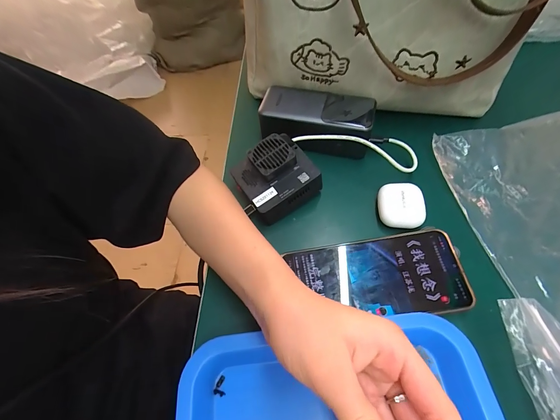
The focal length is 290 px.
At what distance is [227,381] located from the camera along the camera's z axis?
23.7 centimetres

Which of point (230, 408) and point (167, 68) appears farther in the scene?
point (167, 68)

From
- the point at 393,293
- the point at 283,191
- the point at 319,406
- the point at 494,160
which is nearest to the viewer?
the point at 319,406

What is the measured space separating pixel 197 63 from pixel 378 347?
1.757m

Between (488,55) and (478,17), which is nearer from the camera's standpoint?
(478,17)

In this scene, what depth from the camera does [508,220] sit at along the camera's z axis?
291 millimetres

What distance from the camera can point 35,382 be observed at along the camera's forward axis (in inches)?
7.98

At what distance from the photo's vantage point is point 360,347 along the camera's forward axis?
0.156 metres

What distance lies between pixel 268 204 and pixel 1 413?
23.7cm

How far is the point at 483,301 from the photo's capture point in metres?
0.255

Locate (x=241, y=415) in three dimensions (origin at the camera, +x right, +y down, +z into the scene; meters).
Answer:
(-0.032, 0.167, 0.232)

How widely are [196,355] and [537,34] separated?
0.629 metres

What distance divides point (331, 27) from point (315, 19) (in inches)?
0.70

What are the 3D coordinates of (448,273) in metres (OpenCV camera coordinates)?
(0.151, 0.057, 0.257)

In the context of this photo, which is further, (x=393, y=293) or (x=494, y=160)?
(x=494, y=160)

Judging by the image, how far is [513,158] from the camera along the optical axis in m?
0.321

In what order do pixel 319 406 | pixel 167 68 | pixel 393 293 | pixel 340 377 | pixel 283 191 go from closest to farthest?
pixel 340 377 < pixel 319 406 < pixel 393 293 < pixel 283 191 < pixel 167 68

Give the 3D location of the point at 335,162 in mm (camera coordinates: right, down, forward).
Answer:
(67, -57, 343)

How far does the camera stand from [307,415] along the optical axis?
0.231 m

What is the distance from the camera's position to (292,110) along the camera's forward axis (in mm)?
329

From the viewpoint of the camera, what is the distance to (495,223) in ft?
0.954

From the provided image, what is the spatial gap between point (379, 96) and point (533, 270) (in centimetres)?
23.9

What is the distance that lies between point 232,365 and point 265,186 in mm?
166
